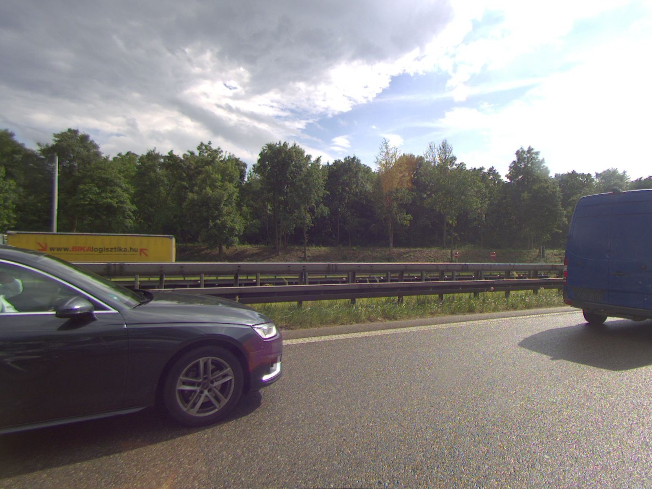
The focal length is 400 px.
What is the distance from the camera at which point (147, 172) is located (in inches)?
2116

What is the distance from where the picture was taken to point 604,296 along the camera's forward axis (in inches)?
275

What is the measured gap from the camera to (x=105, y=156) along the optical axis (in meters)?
49.7

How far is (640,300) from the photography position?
6498 millimetres

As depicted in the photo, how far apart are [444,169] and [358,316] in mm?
55870

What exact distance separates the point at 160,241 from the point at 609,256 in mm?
40151

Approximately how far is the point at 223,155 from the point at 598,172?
65.6 metres

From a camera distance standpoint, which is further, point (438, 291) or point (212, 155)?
point (212, 155)

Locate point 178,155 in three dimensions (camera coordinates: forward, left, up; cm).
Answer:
(5545, 1983, 1158)

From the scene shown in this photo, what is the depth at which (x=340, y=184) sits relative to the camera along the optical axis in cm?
7376

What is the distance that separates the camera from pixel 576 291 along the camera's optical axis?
746 cm

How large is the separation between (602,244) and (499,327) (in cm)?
234

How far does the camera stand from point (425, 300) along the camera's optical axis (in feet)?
31.5

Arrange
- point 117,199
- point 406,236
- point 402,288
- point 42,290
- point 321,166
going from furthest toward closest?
point 406,236 > point 321,166 > point 117,199 > point 402,288 > point 42,290

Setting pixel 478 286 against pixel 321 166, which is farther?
pixel 321 166

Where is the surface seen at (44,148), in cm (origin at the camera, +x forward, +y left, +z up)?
(5029, 3375, 1112)

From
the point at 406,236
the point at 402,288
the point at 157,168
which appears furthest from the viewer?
the point at 406,236

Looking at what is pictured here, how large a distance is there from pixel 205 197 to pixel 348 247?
24.0 m

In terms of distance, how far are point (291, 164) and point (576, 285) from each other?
52.3m

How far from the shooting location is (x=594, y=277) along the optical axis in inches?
281

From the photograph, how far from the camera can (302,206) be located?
57736mm

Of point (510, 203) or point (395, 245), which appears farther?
point (510, 203)

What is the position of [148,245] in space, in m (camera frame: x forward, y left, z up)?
(40.58, 17.43, -0.08)
